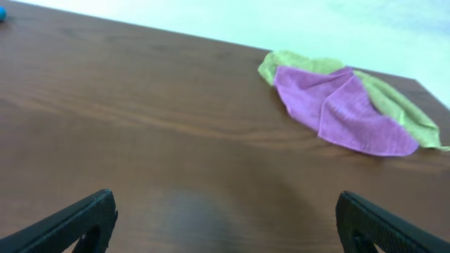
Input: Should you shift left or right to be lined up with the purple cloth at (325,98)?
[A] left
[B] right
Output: B
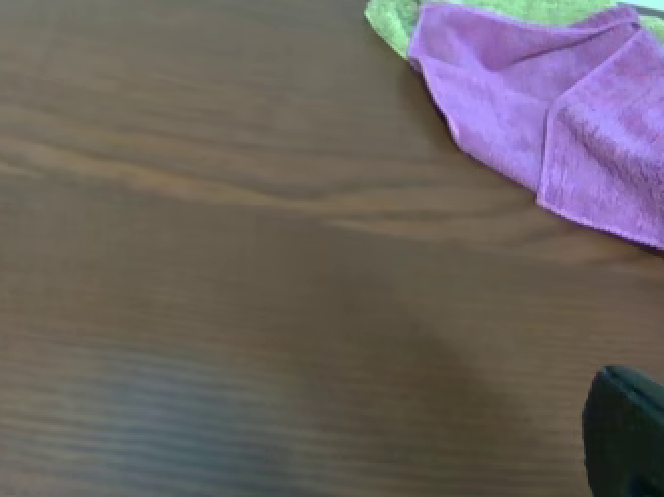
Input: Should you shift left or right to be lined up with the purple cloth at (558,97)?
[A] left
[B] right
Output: B
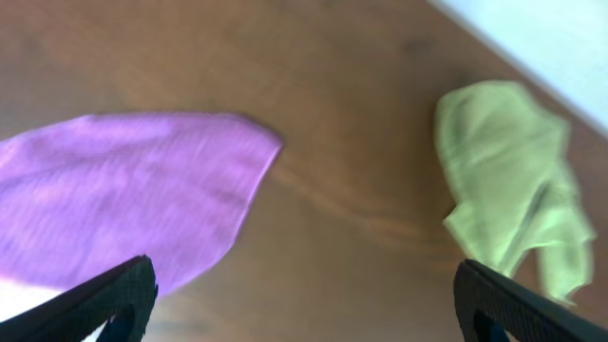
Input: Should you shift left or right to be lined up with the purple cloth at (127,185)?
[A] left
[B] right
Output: A
